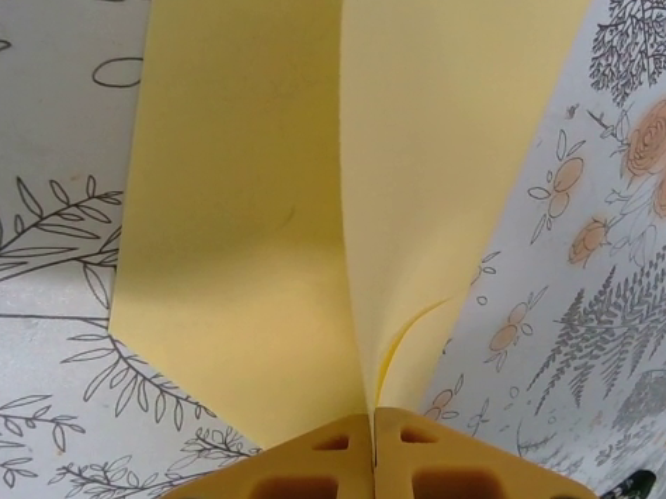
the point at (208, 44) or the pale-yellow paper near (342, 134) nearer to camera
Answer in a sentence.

The closer one is the point at (208, 44).

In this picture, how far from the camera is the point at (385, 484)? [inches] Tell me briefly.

Looks like 2.7 inches.

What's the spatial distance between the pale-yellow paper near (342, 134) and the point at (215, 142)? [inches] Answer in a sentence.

I get 1.0 inches.

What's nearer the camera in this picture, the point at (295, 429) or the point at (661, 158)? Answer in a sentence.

That would be the point at (295, 429).

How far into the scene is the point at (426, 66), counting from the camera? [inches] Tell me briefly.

4.2 inches from the camera.

